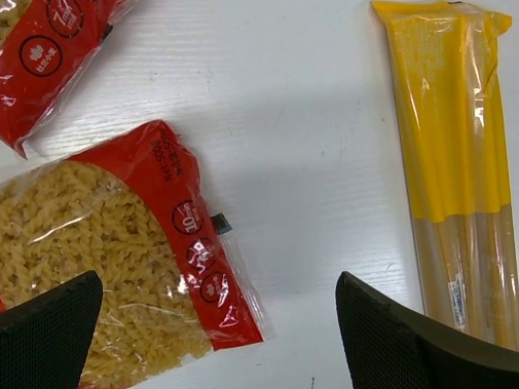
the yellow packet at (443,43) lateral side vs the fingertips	right
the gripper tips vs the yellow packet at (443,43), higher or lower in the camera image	lower
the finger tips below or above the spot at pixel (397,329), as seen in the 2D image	above
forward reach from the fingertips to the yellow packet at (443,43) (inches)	7
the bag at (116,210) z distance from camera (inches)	10
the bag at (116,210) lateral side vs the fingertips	left
